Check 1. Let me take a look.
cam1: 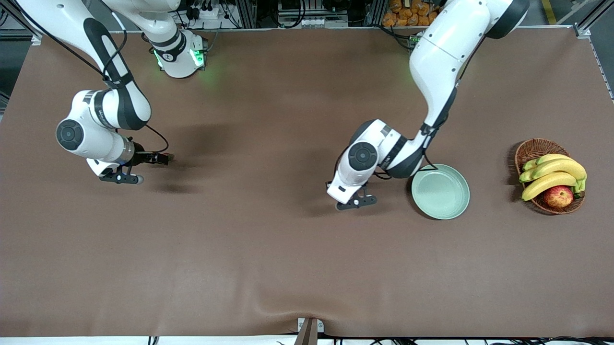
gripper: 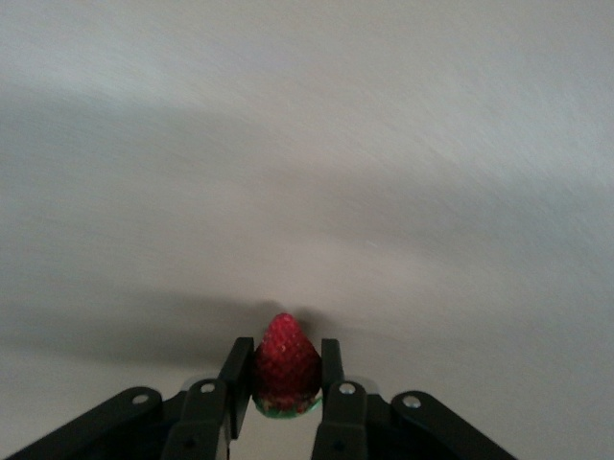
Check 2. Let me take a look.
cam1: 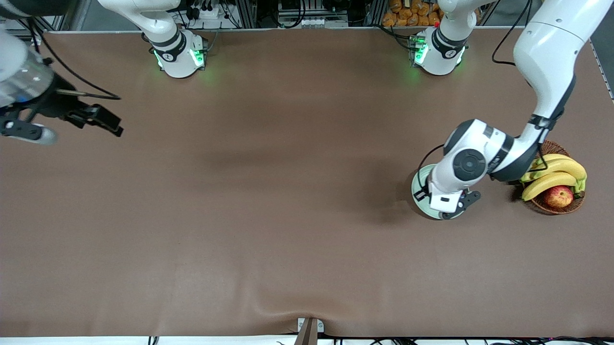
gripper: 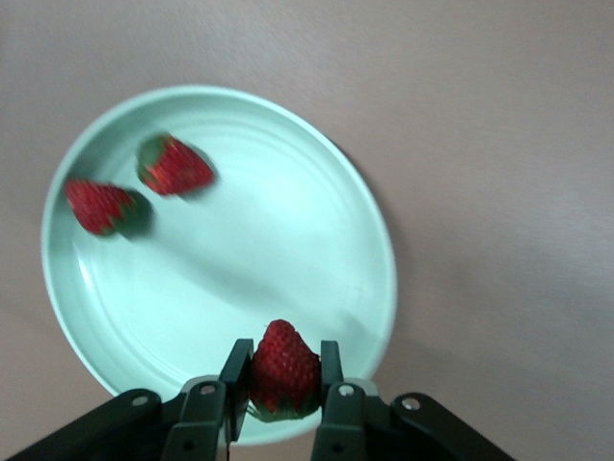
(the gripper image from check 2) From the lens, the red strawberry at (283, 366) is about 0.14 m away.
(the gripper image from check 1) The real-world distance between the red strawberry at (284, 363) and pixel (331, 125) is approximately 0.09 m.
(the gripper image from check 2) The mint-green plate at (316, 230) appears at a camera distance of 0.20 m.
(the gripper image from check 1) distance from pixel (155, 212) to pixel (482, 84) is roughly 0.14 m
